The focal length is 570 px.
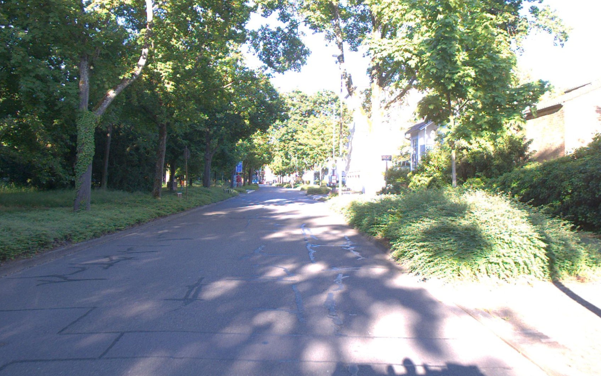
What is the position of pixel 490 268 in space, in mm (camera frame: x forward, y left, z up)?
(8555, -2835, -1144)

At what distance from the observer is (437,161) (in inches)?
1203

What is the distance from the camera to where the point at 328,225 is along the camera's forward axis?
66.1ft

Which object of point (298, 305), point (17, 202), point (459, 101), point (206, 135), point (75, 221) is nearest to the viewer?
point (298, 305)

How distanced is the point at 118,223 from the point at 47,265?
19.5ft

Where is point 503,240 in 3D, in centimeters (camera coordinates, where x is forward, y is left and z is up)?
(871, -308, -76)

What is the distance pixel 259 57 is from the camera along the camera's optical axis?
29.9 m

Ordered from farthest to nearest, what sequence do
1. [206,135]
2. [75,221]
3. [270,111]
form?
[206,135], [270,111], [75,221]

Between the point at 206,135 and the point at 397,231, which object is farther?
the point at 206,135

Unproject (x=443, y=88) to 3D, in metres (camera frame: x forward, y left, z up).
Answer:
(13.27, -3.33, 2.21)

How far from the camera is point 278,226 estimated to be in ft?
64.1

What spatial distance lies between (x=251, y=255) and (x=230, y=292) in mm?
4090

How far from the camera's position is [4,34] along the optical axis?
51.5ft

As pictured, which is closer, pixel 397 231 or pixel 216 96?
pixel 397 231

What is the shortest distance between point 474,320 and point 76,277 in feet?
20.8

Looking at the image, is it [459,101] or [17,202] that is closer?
[459,101]

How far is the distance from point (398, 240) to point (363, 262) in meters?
1.24

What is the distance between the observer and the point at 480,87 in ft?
44.2

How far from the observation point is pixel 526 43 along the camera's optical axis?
2127cm

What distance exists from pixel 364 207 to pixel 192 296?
11395mm

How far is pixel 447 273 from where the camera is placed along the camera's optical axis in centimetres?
881

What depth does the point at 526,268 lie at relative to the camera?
8529 mm

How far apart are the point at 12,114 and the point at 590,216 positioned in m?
23.8
